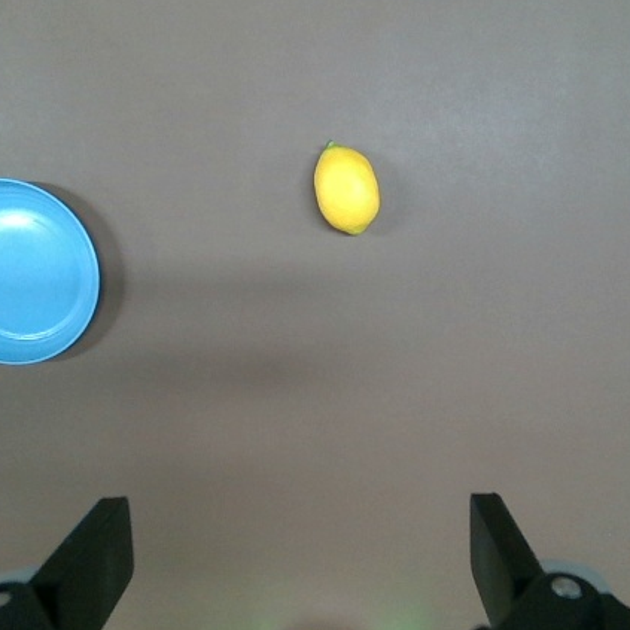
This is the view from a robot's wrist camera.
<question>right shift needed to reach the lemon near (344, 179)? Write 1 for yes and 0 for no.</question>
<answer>1</answer>
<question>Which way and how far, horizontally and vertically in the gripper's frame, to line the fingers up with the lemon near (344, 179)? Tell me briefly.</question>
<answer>Move the gripper 0.7 inches right and 4.8 inches up.</answer>
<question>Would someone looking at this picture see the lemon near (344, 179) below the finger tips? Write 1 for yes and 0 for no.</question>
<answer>0.</answer>
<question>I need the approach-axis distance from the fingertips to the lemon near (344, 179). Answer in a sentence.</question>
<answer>The axial distance from the jaws to the lemon near (344, 179) is 15.3 inches.</answer>
